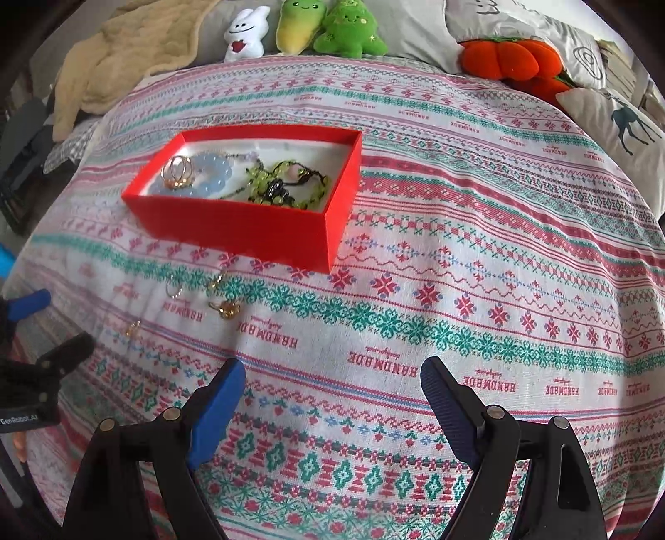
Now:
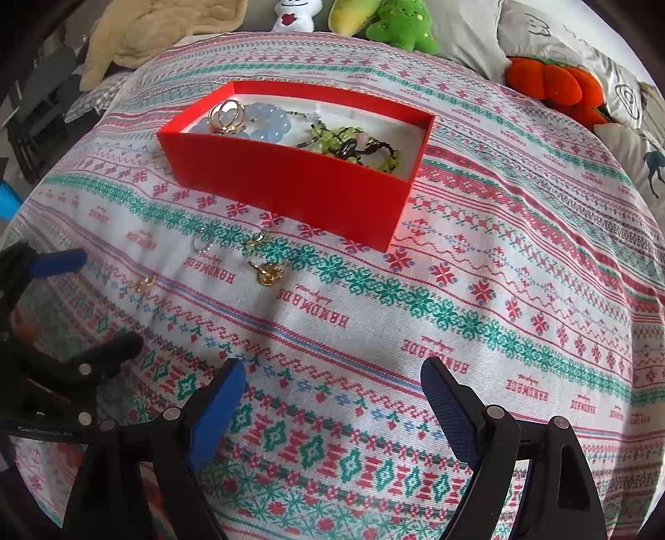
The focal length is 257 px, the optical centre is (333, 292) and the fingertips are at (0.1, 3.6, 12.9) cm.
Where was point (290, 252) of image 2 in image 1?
[244, 288]
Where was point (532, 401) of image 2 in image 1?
[495, 394]
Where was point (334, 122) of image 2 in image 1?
[271, 158]
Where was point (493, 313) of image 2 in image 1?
[441, 314]
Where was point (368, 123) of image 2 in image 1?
[302, 152]
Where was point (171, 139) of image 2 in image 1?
[133, 201]
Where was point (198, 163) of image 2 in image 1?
[159, 219]
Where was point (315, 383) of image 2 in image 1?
[273, 399]
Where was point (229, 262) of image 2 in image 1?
[196, 303]
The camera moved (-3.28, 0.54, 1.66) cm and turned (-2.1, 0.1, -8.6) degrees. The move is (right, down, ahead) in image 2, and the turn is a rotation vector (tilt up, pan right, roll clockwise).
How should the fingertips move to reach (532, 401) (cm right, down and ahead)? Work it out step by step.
Same point in image 1: (495, 394)
Lens distortion: too large to triangulate
Depth ~ 11.4 cm
Right of the camera ~ 12.5 cm
Down from the camera ~ 6.8 cm
From the fingertips = (right, down, depth) - fingertips = (12.5, 6.8, 11.4) - (0.1, 3.6, 12.9) = (12.4, 3.2, -1.5) cm
Between the fingers? no
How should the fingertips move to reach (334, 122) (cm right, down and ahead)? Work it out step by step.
Same point in image 1: (271, 158)
Lens distortion: too large to triangulate
Depth ~ 15.5 cm
Right of the camera ~ 0.1 cm
Down from the camera ~ -12.2 cm
From the fingertips = (right, down, depth) - fingertips = (0.1, -12.2, 15.5) - (0.1, 3.6, 12.9) = (0.0, -15.8, 2.6) cm
Between the fingers? no
